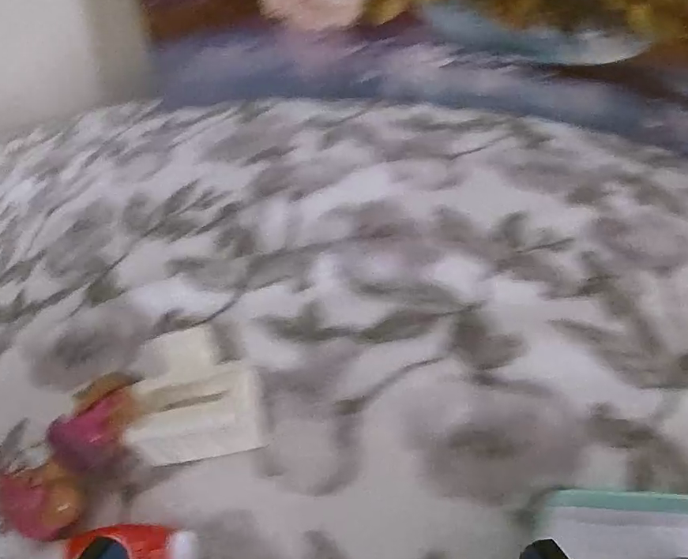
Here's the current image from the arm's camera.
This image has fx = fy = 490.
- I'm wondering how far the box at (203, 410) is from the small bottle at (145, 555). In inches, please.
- 2.3 inches
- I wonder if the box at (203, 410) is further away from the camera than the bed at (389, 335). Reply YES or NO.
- NO
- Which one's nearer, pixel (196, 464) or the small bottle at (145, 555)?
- the small bottle at (145, 555)
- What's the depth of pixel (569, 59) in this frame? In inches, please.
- 11.9 inches
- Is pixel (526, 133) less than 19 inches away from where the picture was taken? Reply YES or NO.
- YES
